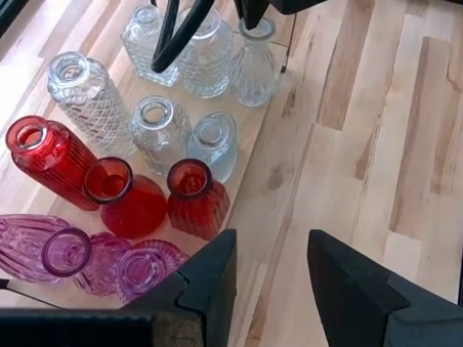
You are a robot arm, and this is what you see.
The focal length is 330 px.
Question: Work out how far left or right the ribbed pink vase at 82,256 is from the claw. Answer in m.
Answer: Left by 0.135 m

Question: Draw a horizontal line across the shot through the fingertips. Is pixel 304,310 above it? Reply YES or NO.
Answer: NO

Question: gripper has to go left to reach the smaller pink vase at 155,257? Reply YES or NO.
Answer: YES

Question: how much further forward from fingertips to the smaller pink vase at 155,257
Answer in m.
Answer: 0.120 m

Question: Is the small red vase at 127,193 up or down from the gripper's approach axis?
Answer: Down

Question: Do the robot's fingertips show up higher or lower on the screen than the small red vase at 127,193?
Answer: Lower

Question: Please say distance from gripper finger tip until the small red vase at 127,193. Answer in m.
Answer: 0.206 m

